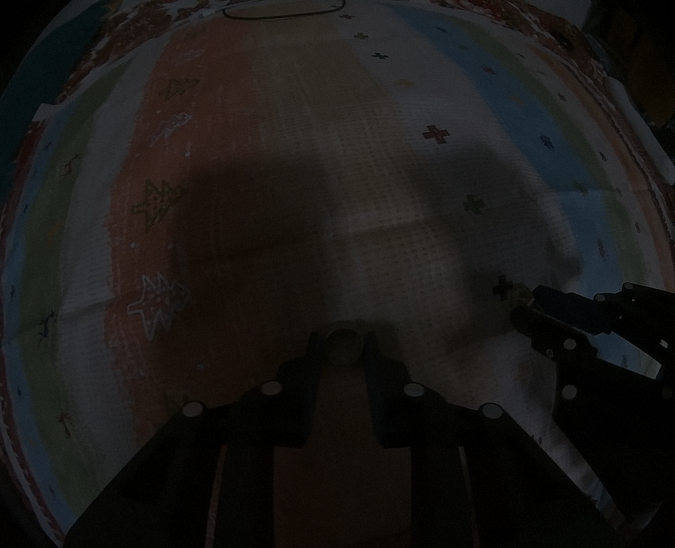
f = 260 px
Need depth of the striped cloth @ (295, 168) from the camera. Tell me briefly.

Somewhere near 0.138 m.

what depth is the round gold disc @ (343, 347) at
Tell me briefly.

About 0.118 m from the camera.

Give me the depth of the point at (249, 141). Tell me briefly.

0.140 m, roughly.

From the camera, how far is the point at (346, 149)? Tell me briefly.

I'd estimate 0.143 m.

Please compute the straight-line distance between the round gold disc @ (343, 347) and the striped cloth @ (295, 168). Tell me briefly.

They're about 0.101 m apart.

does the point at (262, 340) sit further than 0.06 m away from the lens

Yes.

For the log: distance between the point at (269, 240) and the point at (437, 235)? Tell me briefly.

Just about 0.089 m.

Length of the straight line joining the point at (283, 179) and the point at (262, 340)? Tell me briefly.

About 0.087 m apart.

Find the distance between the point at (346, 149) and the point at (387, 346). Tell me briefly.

approx 0.114 m

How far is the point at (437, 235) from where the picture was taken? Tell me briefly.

I'd say 0.134 m.

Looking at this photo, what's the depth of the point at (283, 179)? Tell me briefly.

Depth: 0.136 m.

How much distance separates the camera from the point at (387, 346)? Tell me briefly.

Around 0.120 m.

